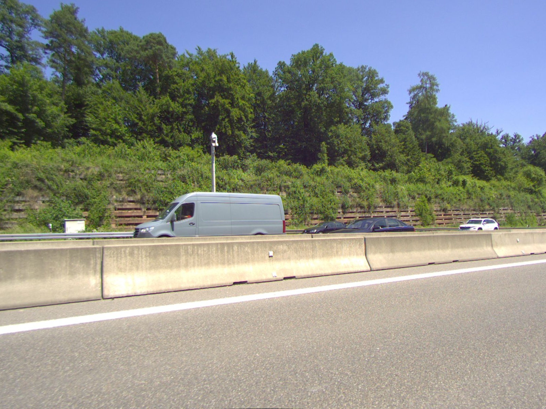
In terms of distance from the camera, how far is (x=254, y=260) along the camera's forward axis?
22.6 feet

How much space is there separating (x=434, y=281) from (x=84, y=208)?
25.6 metres

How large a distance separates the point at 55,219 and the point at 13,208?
3.00 m

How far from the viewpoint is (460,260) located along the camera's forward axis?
10.1 metres

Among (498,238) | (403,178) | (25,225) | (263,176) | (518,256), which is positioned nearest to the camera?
(518,256)

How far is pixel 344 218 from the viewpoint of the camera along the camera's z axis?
39099 mm

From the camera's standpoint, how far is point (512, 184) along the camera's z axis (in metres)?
61.7

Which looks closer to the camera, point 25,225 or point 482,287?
point 482,287

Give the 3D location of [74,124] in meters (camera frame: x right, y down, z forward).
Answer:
(-33.59, -13.12, 56.41)

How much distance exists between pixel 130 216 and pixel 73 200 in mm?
4139

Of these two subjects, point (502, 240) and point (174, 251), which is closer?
point (174, 251)

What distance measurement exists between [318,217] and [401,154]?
140 feet

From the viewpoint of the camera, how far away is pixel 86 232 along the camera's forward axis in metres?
21.6

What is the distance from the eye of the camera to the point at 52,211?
2355 centimetres

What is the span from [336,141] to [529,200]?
125 ft

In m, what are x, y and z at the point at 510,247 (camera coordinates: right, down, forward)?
(8.54, 1.51, 12.25)

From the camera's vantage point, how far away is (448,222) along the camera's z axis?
1910 inches

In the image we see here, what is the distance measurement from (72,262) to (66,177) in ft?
79.1

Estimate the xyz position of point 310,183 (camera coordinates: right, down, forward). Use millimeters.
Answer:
(4199, -2213, 37578)

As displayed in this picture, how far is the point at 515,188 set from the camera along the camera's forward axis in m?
63.4

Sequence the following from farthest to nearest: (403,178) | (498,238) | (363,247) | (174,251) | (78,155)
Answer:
(403,178)
(78,155)
(498,238)
(363,247)
(174,251)

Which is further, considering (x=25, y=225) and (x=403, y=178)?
(x=403, y=178)

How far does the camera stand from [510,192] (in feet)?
197
